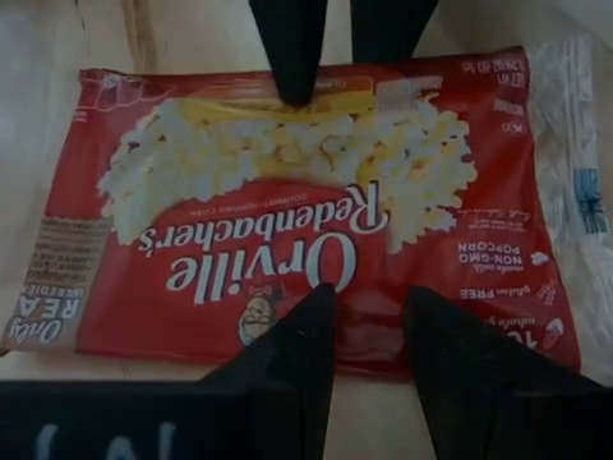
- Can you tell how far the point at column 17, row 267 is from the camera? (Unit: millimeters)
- 133 mm
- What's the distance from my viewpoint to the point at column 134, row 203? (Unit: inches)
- 5.1 in
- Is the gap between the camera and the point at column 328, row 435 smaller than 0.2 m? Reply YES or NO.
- YES
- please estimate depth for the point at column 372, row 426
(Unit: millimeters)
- 90 mm
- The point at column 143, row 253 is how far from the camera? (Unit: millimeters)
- 122 mm
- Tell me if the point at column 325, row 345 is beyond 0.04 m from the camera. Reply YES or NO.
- YES
